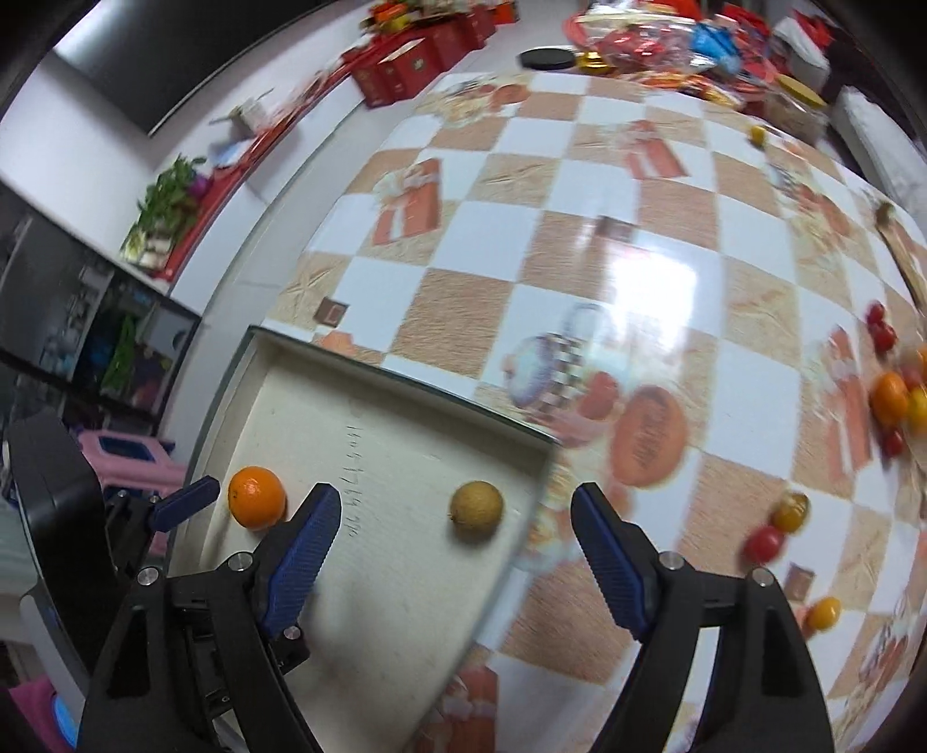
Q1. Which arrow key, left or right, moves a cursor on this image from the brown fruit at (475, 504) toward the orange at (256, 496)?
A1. left

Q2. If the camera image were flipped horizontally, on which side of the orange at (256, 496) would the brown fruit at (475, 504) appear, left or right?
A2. left

